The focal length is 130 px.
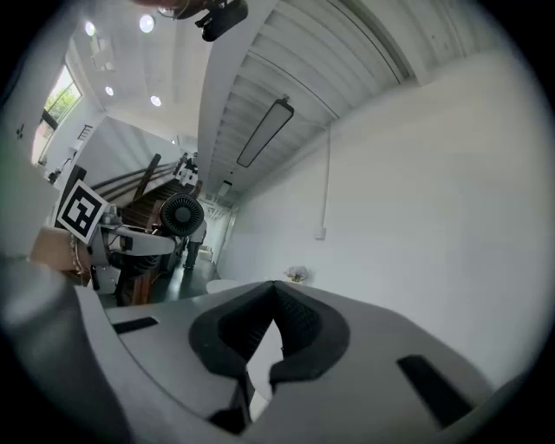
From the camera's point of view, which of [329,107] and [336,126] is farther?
[336,126]

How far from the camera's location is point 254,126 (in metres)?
1.620

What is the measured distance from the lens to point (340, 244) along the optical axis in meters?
0.842

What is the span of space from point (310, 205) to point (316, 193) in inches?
5.48

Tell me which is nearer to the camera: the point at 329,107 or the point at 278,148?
the point at 329,107

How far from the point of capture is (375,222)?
0.697m

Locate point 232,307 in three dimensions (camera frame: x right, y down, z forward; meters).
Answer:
(-0.027, 0.053, 0.067)

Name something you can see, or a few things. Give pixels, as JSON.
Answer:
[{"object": "hair dryer", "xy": [181, 214]}]

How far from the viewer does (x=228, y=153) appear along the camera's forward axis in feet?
7.553

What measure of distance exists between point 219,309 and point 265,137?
1.621m

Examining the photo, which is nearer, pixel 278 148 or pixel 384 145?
pixel 384 145

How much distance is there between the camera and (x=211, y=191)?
13.750 ft

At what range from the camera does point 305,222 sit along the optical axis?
1.226 m

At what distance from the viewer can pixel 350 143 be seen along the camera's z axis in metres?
1.089

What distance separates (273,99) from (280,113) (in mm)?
438

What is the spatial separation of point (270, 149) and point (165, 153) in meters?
3.032

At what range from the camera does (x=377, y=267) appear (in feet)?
1.935

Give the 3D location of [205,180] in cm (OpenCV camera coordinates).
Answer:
(-208.1, -110.7, 343.2)
